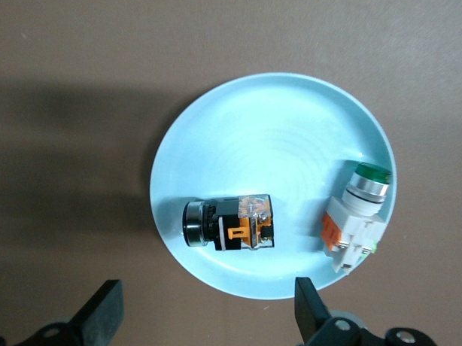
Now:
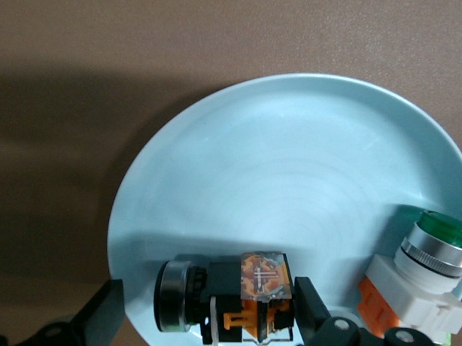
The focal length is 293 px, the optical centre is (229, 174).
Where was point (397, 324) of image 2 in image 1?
[340, 235]
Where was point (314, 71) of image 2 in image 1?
[281, 70]
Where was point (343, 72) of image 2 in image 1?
[301, 71]
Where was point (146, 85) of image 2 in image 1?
[170, 84]
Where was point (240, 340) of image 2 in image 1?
[239, 248]
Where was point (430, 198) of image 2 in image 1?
[364, 154]
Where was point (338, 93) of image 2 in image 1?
[297, 85]
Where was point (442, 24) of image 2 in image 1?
[363, 37]
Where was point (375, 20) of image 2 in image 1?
[319, 36]
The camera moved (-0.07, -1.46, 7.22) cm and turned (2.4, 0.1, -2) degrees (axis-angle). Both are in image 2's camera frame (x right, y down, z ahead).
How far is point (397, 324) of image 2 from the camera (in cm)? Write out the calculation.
Same point in image 1: (340, 235)
Lens distortion: small
With the camera's turn undone = (340, 235) rotated by (-2.4, -0.1, 2) degrees = (338, 252)
Disparity in y = 252 - 324 = -72 px
Pixels from centre = 252 - 174 = 78 px
Depth = (focal length * move down - pixels from centre * move ahead) / disparity = (293 * (-1.46) - 78 * 7.22) / (-72) = (-427.78 - 563.16) / (-72) = -990.94 / (-72) = 13.8 cm
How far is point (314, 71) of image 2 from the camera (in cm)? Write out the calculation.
Same point in image 1: (281, 70)
Lens distortion: small
With the camera's turn undone = (281, 70) rotated by (-2.4, -0.1, 2) degrees = (283, 85)
Disparity in x = 283 - 314 = -31 px
Pixels from centre = 283 - 229 = 54 px
Depth = (focal length * move right - pixels from centre * move ahead) / disparity = (293 * (-0.07) - 54 * 7.22) / (-31) = (-20.51 - 389.88) / (-31) = -410.39 / (-31) = 13.2 cm
